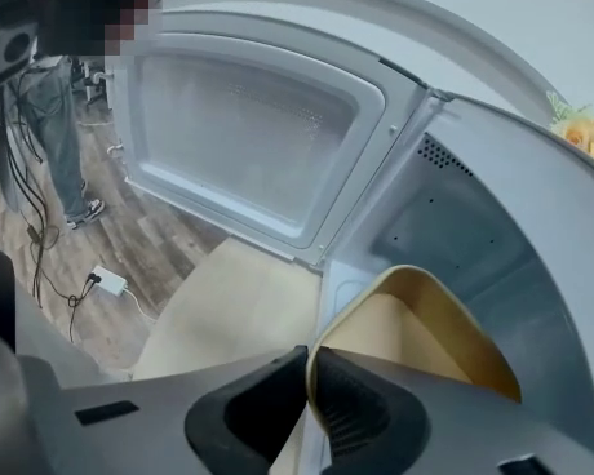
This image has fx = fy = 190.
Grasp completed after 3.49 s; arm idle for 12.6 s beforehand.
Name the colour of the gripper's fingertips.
Black.
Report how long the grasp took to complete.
The grasp took 3.49 s to complete.
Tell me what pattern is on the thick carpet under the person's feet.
There's no carpet under the person's feet; the floor has a wood-plank look.
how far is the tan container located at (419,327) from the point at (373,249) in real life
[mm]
113
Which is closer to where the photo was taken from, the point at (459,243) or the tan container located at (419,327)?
tan container located at (419,327)
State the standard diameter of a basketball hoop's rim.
A standard basketball rim is 18 inches, or about 46 cm, across on the inside.
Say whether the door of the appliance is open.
Yes, it's open.
